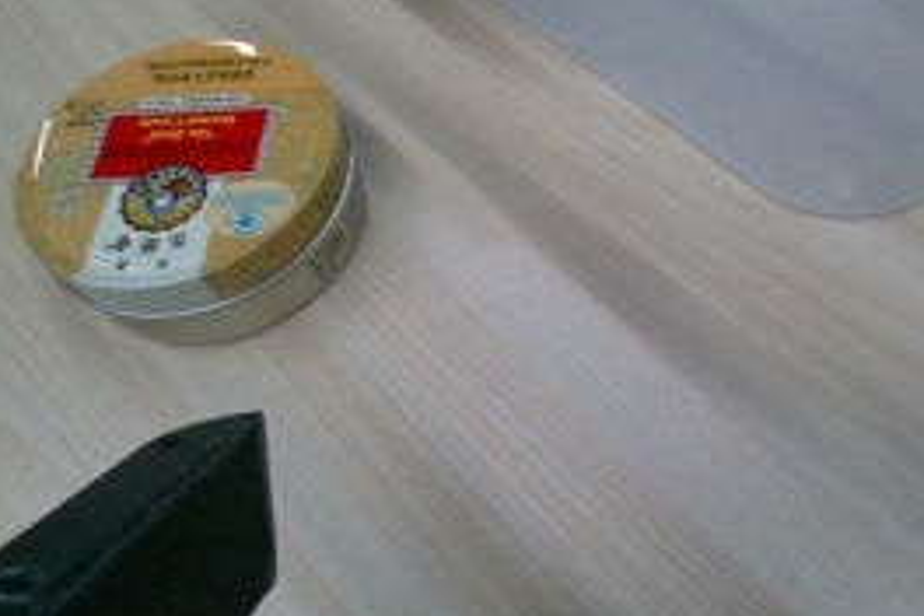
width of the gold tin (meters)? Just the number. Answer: 0.065
